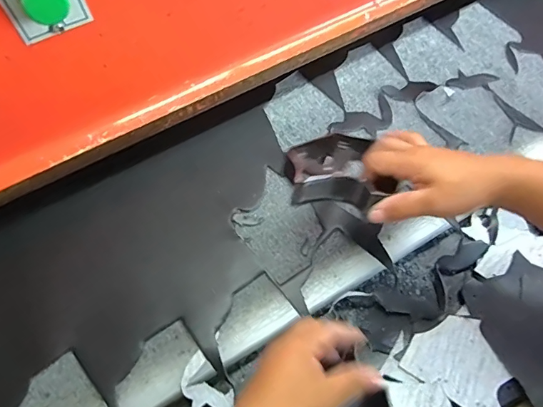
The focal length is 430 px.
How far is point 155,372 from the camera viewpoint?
0.44 metres

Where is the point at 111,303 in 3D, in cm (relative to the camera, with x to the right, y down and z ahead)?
(-17.8, 11.1, 49.2)

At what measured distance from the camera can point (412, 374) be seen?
443 mm

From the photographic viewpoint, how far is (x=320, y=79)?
61.6cm

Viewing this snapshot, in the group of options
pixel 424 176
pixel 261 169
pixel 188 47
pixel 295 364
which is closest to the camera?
pixel 295 364

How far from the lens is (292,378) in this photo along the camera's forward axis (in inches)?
13.20

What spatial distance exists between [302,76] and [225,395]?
42.4cm

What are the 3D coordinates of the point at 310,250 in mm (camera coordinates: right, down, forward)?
(46, 54, 498)

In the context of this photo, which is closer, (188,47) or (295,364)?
(295,364)

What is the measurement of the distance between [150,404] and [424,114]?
484 millimetres

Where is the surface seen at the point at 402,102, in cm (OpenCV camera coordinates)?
(18.3, -14.0, 59.5)

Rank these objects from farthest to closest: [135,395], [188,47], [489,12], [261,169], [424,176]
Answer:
[489,12] → [261,169] → [188,47] → [135,395] → [424,176]

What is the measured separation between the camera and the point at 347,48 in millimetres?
612

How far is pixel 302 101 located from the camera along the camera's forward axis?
59.9cm

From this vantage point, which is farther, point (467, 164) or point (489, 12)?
point (489, 12)

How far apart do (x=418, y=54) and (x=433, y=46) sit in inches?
1.13

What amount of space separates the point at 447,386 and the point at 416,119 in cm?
33.9

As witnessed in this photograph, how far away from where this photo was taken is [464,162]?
37.7 cm

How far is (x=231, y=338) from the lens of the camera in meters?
0.45

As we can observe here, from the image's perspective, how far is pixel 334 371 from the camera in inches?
14.12

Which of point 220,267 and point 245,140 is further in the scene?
point 245,140

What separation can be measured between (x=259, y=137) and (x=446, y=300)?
1.017ft

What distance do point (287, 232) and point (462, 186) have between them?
209mm
